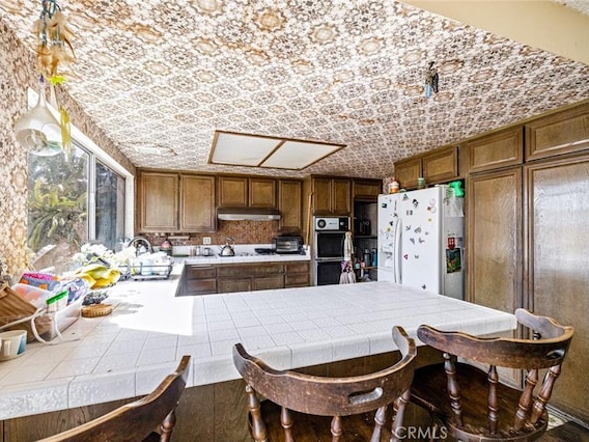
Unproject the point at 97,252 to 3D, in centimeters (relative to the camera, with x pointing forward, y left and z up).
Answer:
(202, 147, -24)

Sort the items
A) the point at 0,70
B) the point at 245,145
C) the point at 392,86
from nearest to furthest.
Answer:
the point at 0,70 < the point at 392,86 < the point at 245,145

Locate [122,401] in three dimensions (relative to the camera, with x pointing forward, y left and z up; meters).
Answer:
(0.87, 0.55, -0.58)

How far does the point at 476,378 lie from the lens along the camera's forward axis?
3.97ft

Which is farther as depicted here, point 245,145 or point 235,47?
point 245,145

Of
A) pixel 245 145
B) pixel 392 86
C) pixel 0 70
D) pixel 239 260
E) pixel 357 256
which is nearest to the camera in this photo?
pixel 0 70

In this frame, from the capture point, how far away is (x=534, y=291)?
6.75 ft

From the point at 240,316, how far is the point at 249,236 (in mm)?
3371

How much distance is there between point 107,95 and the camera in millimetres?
1684

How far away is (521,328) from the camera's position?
85.6 inches

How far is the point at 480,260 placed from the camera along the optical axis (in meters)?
2.45

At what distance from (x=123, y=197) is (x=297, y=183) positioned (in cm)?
254

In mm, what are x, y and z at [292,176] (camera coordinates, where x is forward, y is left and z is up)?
(4476, 27, 731)

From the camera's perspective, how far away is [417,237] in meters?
2.78

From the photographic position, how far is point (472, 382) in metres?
1.18

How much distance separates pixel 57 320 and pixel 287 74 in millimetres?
1503

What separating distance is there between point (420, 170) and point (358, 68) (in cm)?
207

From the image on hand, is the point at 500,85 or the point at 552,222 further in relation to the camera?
the point at 552,222

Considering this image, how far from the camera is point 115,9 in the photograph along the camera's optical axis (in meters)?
1.01

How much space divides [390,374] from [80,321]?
1296 mm

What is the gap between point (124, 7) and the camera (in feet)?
3.27

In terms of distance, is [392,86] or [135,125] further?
[135,125]

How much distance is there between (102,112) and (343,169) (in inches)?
114
